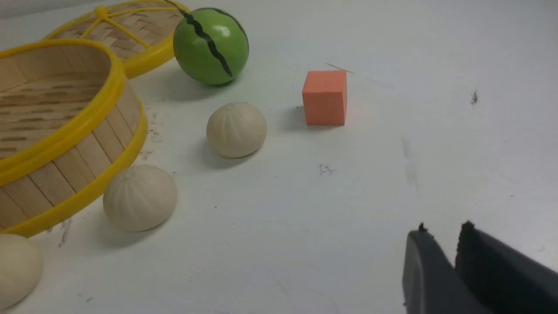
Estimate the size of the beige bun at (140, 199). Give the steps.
Real size ≈ 4.7 cm
Edge pixels: (125, 169), (154, 227)
Size in the image = √((154 − 125)² + (227 − 169)²) = 65 px
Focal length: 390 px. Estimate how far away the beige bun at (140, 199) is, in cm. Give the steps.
Depth = focal length × real size ÷ size in the image = 390 × 4.7 ÷ 65 = 28.2 cm
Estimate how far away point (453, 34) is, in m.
0.422
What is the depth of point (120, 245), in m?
0.292
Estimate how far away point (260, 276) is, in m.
0.254
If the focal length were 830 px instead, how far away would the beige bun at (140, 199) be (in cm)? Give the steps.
Depth = focal length × real size ÷ size in the image = 830 × 4.7 ÷ 65 = 60.0 cm
